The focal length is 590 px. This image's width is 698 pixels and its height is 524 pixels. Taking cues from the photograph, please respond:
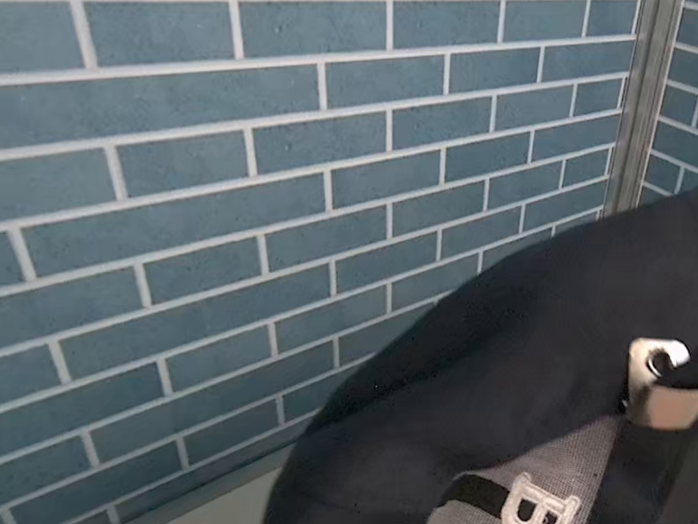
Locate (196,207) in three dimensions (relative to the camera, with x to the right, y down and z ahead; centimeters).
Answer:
(-10.6, -3.6, 49.5)

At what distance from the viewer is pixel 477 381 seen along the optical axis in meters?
0.16

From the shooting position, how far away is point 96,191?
45.5 centimetres

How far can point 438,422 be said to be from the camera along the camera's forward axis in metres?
0.17

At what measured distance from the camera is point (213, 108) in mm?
473

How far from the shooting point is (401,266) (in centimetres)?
63.4

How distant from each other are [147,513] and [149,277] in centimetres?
21.7

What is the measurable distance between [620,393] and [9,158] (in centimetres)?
39.0

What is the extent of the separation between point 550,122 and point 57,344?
20.09 inches

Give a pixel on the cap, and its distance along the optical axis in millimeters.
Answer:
(482, 376), 164 millimeters

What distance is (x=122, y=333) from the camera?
1.654ft

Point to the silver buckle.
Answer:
(661, 381)

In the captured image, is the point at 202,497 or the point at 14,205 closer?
the point at 14,205

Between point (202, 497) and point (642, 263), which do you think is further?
point (202, 497)

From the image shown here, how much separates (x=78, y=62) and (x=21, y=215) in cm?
9.6

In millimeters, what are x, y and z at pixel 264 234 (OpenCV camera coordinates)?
(-63, -19, 536)

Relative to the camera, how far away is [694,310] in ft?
0.47

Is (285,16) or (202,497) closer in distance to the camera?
(285,16)

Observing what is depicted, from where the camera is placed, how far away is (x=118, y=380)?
517 millimetres
